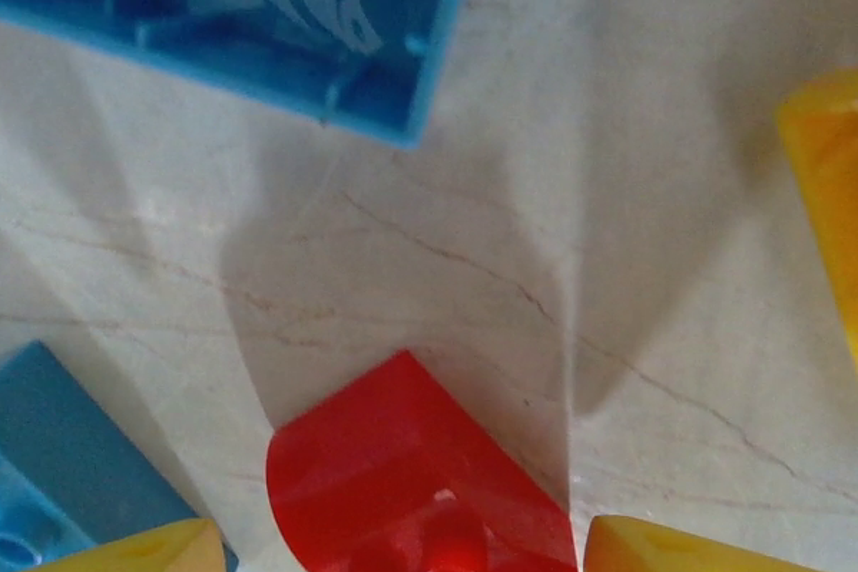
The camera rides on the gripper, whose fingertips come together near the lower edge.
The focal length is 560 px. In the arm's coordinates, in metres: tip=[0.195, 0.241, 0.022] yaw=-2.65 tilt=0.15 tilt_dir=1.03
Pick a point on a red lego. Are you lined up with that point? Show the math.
Red lego: at (404, 508)
Where the gripper would land: (402, 546)
Error right in the picture ≈ 0.002 m
Error up in the picture ≈ 0.018 m
Picture right, in the arm's axes = (cos(yaw), sin(yaw)) = (cos(-2.65), sin(-2.65)) = (-0.882, -0.472)
Picture up, in the arm's axes = (-sin(yaw), cos(yaw)) = (0.472, -0.882)
Move = error right * picture right + error up * picture up = 0.002 * (-0.882, -0.472) + 0.018 * (0.472, -0.882) = (0.007, -0.017) m
New position = tip + move = (0.195, 0.241) + (0.007, -0.017) = (0.202, 0.224) m
Length of the move = sqrt(0.007^2 + (-0.017)^2) = 0.018 m
Lined up (within 0.02 m)? 0.018 < 0.02, so yes
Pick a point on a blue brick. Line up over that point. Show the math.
Blue brick: at (45, 482)
Where the gripper would land: (402, 546)
Error right in the picture ≈ -0.056 m
Error up in the picture ≈ 0.013 m
Picture right, in the arm's axes = (cos(yaw), sin(yaw)) = (cos(-2.65), sin(-2.65)) = (-0.882, -0.472)
Picture up, in the arm's axes = (-sin(yaw), cos(yaw)) = (0.472, -0.882)
Move = error right * picture right + error up * picture up = -0.056 * (-0.882, -0.472) + 0.013 * (0.472, -0.882) = (0.056, 0.015) m
New position = tip + move = (0.195, 0.241) + (0.056, 0.015) = (0.251, 0.256) m
Length of the move = sqrt(0.056^2 + 0.015^2) = 0.058 m
Lined up before the move (within 0.02 m)? 0.058 >= 0.02, so no
